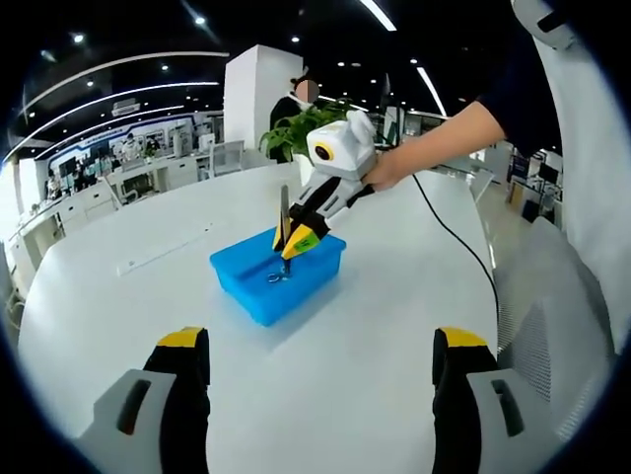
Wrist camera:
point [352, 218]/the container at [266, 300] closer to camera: The container at [266, 300].
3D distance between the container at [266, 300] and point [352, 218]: 360 millimetres.
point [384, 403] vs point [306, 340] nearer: Point [384, 403].
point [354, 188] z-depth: 246 millimetres.
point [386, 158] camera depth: 267 millimetres.
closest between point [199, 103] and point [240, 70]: Point [240, 70].
